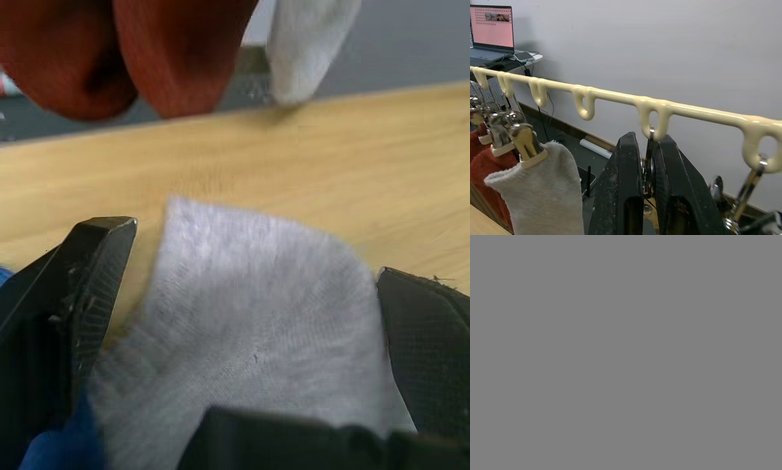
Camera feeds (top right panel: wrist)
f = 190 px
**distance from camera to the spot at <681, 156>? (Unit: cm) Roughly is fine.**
~7 centimeters

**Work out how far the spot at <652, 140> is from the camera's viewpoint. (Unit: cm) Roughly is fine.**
~9 centimeters

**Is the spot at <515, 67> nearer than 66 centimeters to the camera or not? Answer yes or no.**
no

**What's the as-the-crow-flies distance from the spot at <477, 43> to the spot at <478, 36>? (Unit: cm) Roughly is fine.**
~4 centimeters

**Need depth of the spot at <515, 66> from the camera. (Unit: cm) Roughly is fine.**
~90 centimeters

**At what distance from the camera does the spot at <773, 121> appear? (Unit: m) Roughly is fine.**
~0.07 meters

